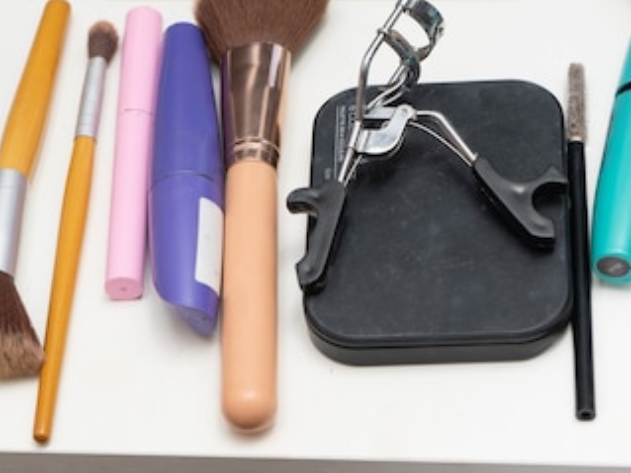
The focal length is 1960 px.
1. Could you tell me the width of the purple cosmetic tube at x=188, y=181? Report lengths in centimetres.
2.3 cm or so.
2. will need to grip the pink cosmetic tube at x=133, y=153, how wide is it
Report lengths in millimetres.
It's about 12 mm across.
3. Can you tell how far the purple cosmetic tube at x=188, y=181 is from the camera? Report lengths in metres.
The purple cosmetic tube at x=188, y=181 sits about 0.618 m away.
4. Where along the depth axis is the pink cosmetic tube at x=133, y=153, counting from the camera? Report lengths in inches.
Close to 25.1 in.
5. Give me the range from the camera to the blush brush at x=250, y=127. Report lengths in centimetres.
Roughly 63.1 cm.
